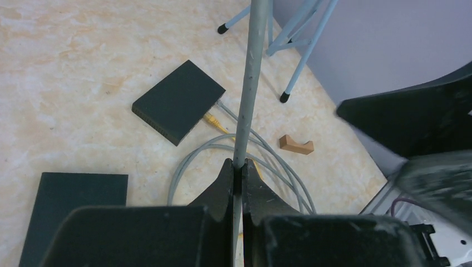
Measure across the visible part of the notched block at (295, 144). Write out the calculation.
Real span: about 8.4 cm
Edges: (278, 140), (314, 149)
Apparent span = sqrt((314 - 278)^2 + (149 - 140)^2) = 37 px
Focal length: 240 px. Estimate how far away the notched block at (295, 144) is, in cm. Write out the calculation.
Depth = focal length * real span / apparent span = 240 * 8.4 / 37 = 54.5 cm
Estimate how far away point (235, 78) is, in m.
0.565
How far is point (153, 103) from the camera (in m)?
0.410
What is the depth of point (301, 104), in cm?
63.3
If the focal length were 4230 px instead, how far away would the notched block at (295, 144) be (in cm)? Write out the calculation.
Depth = focal length * real span / apparent span = 4230 * 8.4 / 37 = 960.3 cm
